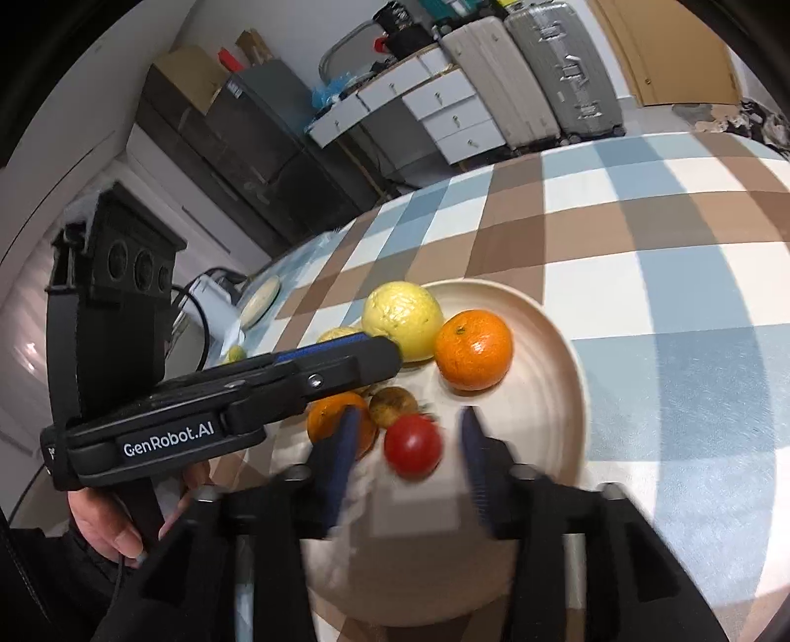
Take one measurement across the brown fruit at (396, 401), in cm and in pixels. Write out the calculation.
Physical span ≈ 2.9 cm
Edges: (368, 416), (412, 394)
Span in the image = √((412 − 368)² + (416 − 394)²) = 49 px
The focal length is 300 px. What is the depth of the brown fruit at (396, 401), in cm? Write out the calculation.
Distance from the camera = focal length × physical span ÷ span in the image = 300 × 2.9 ÷ 49 = 17.8 cm
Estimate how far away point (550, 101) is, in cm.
104.7
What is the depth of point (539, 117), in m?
1.15
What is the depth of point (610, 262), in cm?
16.6
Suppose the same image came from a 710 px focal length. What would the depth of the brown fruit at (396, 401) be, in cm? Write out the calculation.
Distance from the camera = focal length × physical span ÷ span in the image = 710 × 2.9 ÷ 49 = 42.0 cm
